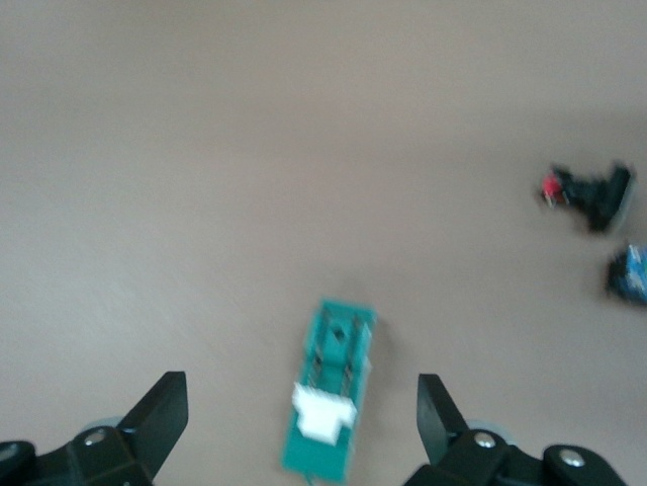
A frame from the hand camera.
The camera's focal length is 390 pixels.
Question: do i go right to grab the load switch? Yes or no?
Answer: Yes.

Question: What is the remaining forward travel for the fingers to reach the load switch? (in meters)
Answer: 0.099

